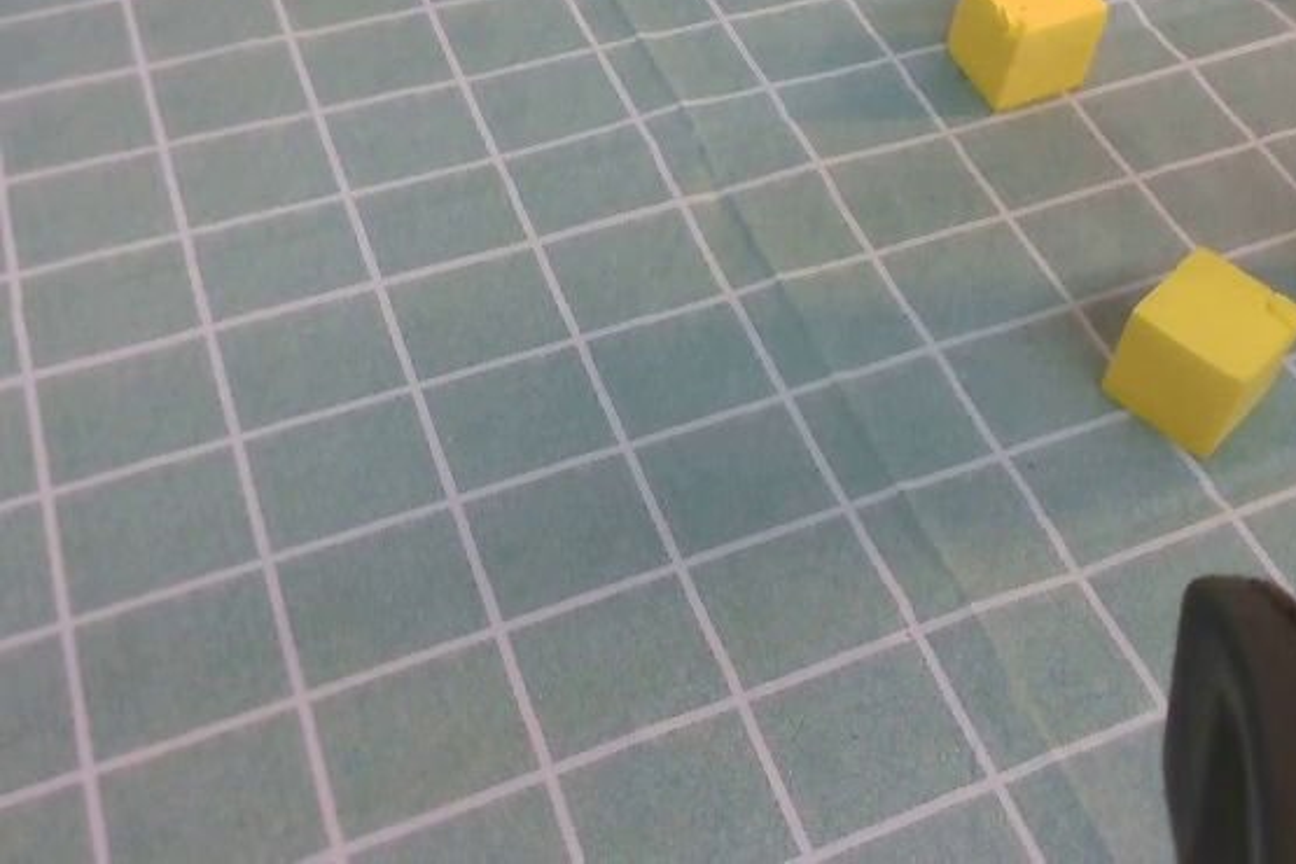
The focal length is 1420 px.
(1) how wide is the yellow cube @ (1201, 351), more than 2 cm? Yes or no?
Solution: yes
